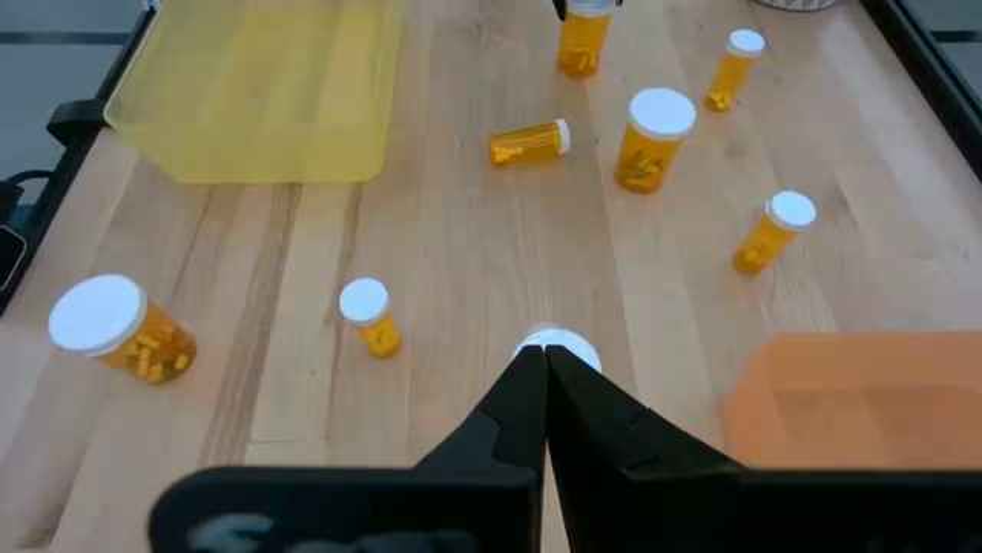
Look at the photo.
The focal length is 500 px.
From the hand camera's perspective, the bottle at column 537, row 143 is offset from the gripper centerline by 0.02 meters up.
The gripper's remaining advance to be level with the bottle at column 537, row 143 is 0.31 meters.
